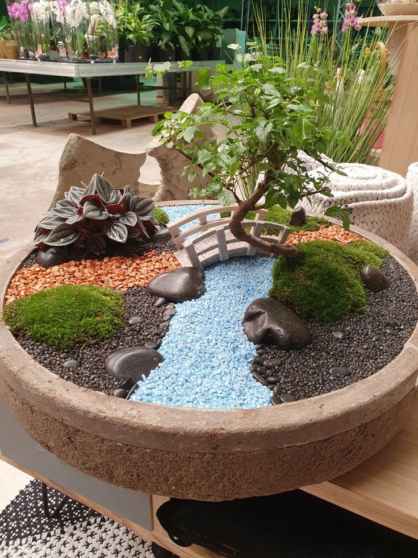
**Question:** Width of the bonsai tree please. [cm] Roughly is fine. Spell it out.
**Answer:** Twenty-six centimetres

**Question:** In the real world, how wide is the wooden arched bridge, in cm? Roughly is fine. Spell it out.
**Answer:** Eight centimetres

